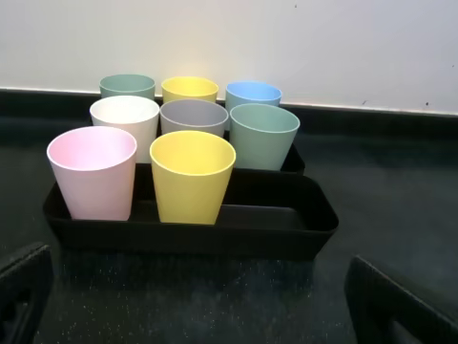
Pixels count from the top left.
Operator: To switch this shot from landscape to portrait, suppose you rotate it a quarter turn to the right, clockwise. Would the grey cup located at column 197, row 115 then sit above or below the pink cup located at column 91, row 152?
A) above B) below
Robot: B
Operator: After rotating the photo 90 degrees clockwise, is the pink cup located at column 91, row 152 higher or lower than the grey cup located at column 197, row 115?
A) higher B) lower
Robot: A
